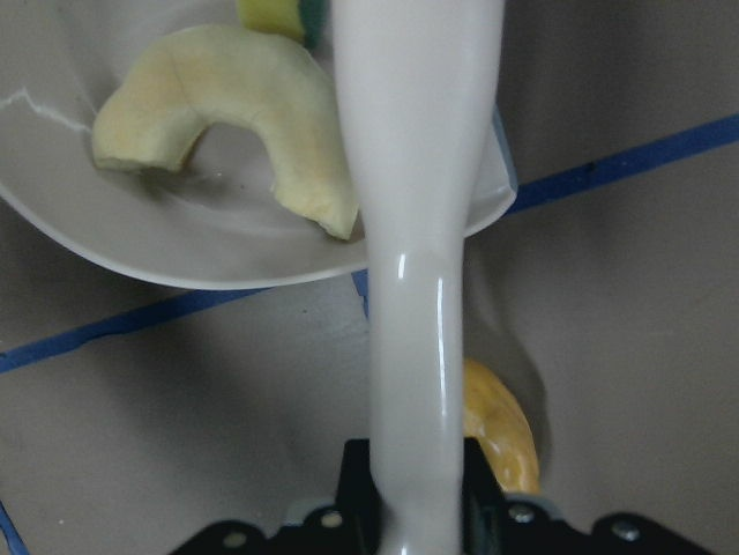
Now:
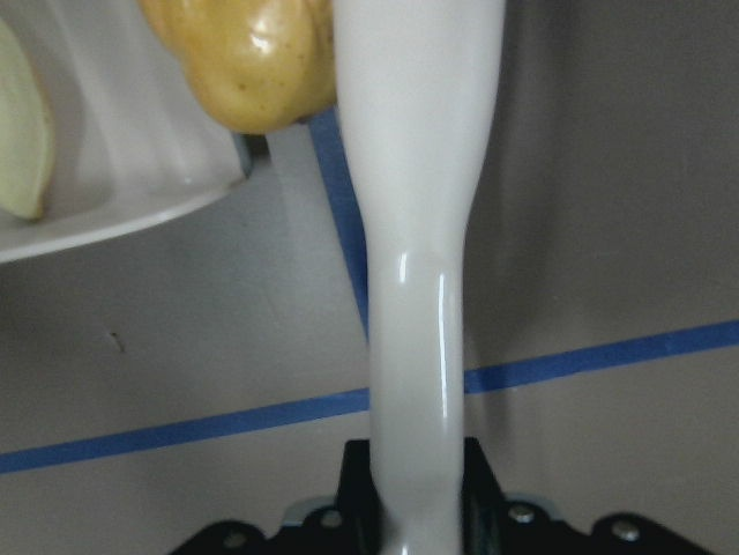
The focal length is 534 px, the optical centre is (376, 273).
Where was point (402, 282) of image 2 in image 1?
moved
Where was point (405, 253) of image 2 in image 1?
moved
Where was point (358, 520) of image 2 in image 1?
on the gripper
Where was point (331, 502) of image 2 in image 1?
on the gripper
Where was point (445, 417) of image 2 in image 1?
moved
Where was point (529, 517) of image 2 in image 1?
on the gripper
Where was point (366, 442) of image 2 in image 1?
on the gripper
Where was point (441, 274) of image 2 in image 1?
moved
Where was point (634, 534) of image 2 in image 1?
on the gripper
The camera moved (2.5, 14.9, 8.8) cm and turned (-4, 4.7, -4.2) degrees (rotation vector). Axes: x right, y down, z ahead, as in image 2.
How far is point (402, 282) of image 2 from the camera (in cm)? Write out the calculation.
Match in image 1: it moved, so can't triangulate
Depth by eye ≈ 12.7 cm
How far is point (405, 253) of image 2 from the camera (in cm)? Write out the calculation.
Match in image 1: it moved, so can't triangulate
Depth by eye ≈ 12.6 cm
